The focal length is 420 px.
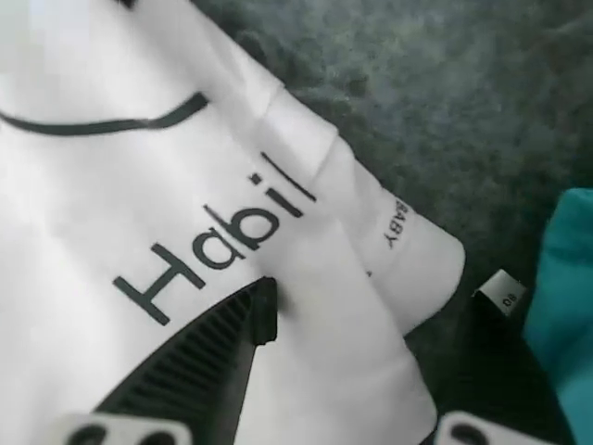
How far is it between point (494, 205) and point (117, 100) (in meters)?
0.109

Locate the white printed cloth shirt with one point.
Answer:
(140, 185)

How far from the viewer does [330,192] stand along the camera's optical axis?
0.113 m

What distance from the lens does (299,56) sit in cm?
10.9

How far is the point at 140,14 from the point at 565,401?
134 mm

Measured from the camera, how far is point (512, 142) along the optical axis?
0.117 meters

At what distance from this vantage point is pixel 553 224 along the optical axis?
0.108 m

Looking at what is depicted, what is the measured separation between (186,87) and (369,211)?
0.188ft

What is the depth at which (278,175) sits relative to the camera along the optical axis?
11.1 cm

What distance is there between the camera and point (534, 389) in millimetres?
82

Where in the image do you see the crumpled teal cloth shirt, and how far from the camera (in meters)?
[567,279], 0.108 meters

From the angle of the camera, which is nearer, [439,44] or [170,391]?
[170,391]

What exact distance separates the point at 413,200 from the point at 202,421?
0.266ft

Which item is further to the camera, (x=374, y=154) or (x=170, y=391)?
(x=374, y=154)

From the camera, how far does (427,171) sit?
0.397 feet

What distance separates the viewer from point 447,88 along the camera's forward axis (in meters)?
0.112

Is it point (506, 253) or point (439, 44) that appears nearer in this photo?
point (439, 44)

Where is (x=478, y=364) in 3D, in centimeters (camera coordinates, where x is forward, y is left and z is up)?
(9.2, -3.8, -3.1)

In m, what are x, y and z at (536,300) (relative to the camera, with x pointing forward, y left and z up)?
(0.113, -0.062, -0.021)
